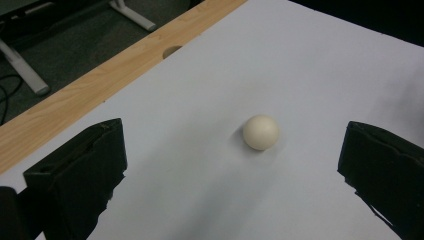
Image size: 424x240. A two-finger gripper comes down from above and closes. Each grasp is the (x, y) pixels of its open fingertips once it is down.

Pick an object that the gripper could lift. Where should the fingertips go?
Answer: [[234, 130], [284, 147]]

